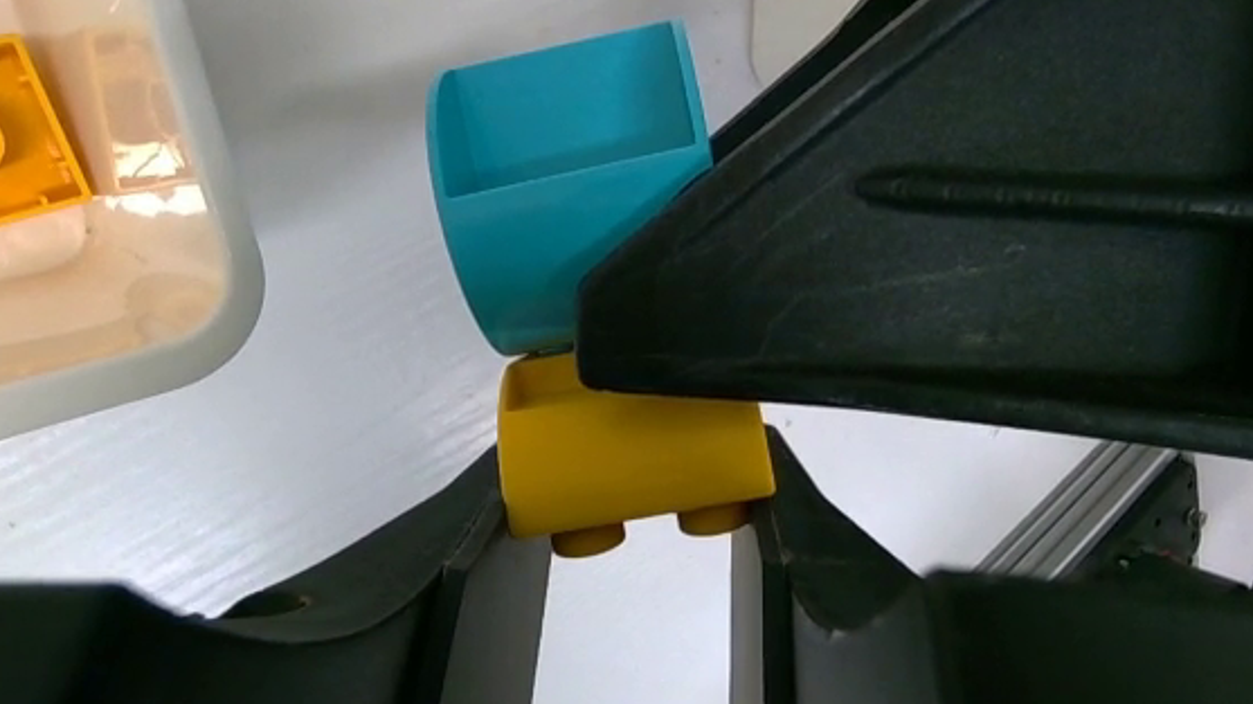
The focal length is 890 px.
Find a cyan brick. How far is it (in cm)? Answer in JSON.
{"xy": [565, 178], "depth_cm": 10.2}
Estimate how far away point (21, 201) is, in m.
0.17
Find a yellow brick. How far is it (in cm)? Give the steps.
Location: (626, 457)
Opposite edges: (498, 447), (768, 447)
Apparent span = 768 - 498 = 270 px
Actual span: about 3.4 cm
Distance = focal length * actual span / apparent span = 890 * 3.4 / 270 = 11.2 cm
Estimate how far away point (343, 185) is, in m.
0.22
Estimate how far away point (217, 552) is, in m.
0.22
